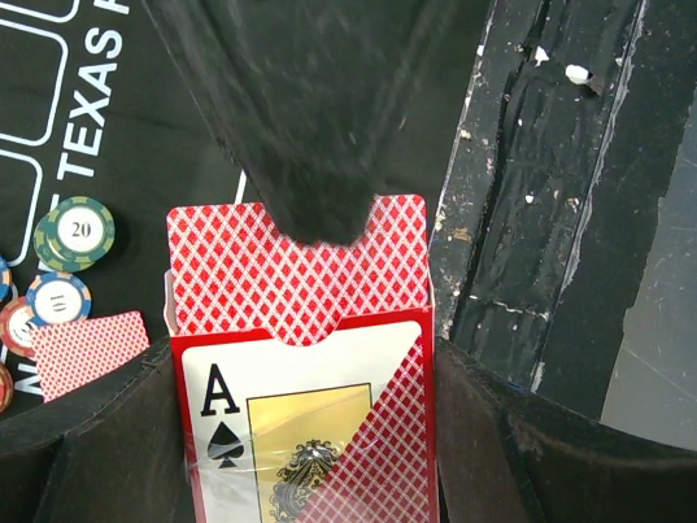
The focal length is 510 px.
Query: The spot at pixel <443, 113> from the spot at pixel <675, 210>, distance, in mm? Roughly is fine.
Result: 183
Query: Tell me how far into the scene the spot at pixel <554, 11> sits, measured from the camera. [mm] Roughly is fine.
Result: 361
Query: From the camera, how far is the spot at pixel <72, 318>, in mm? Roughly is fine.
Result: 313
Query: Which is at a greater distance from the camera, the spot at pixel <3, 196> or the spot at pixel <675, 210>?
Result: spot at pixel <675, 210>
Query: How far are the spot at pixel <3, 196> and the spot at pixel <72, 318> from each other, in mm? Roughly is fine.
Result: 89
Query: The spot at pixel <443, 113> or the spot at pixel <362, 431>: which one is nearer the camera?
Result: spot at pixel <362, 431>
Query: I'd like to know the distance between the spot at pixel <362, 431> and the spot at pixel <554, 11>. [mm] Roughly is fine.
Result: 346
